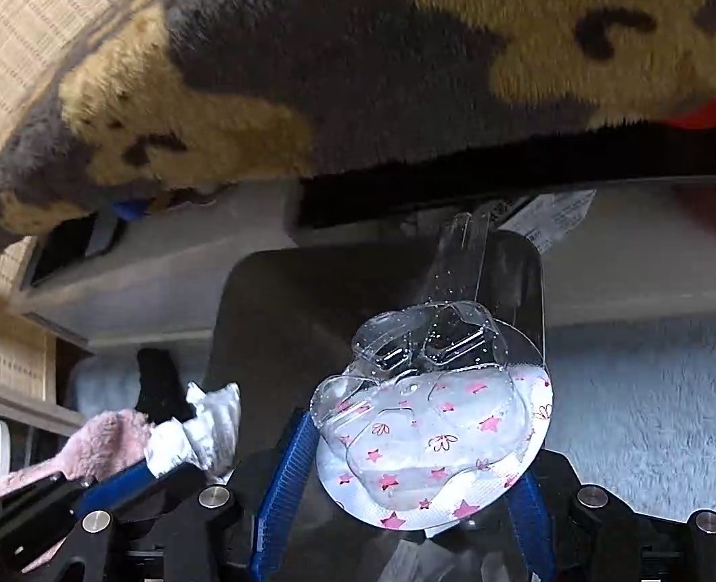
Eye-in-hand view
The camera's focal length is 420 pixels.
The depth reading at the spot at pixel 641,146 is 0.193 meters.
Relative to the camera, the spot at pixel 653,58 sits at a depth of 0.103 meters.
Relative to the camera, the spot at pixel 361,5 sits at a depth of 0.110 meters.
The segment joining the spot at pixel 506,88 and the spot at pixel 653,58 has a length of 0.059 meters.
